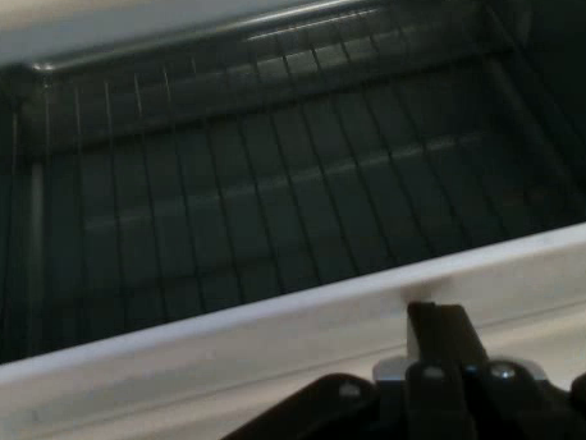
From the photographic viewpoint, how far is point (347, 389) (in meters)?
0.133

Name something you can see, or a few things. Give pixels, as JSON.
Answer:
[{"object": "wire rack", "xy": [274, 178]}]

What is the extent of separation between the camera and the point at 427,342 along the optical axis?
0.156 meters

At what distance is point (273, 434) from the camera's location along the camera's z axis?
119 mm

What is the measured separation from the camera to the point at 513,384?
13.3 centimetres

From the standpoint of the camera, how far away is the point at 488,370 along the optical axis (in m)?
0.139
